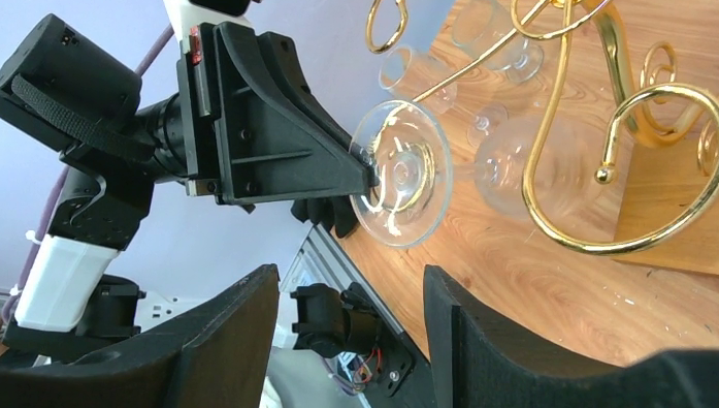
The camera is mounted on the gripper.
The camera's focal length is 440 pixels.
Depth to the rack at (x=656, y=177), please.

That's 16.1 inches.

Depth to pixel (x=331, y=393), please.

That's 28.2 inches.

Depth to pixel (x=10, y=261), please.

That's 27.9 inches.

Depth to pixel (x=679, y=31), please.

That's 17.8 inches.

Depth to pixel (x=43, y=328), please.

That's 17.4 inches.

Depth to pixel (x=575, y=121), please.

That's 20.4 inches.

